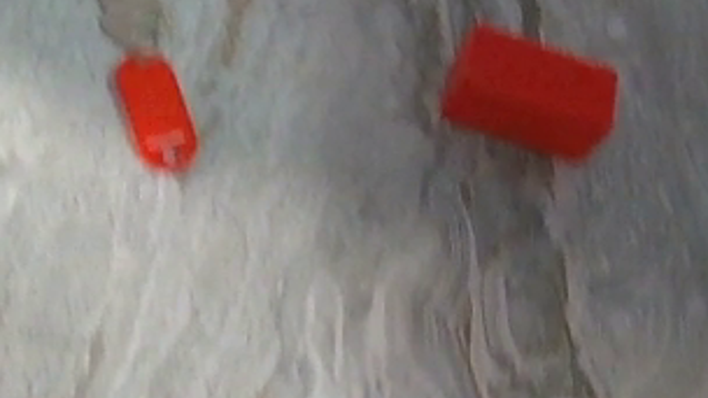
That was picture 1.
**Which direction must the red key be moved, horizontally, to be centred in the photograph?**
Right.

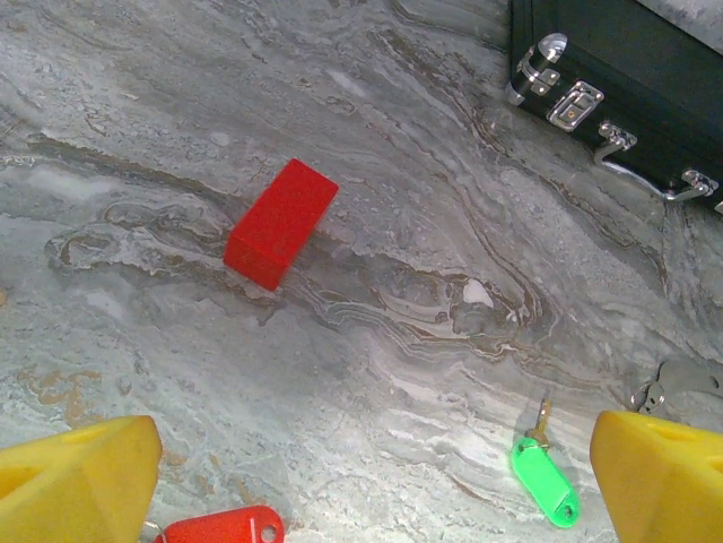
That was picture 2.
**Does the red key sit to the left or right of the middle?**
Left.

